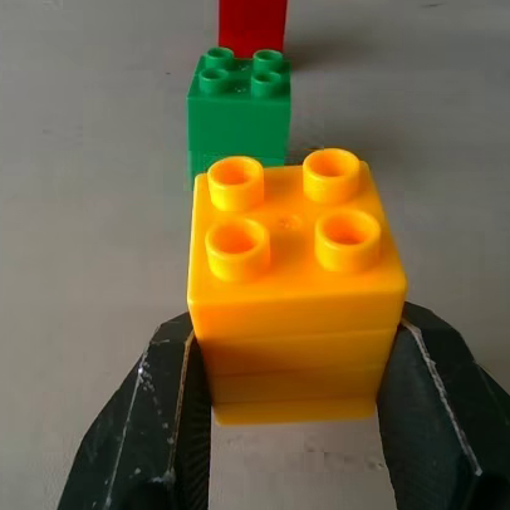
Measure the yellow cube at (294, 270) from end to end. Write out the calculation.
True span ≈ 4.7 cm
Endpoints: (290, 166), (302, 421)
Span in pixels = √((302 - 290)² + (421 - 166)²) = 255 px
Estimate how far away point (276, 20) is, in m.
0.22
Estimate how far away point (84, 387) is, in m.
0.12
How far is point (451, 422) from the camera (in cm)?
6.2
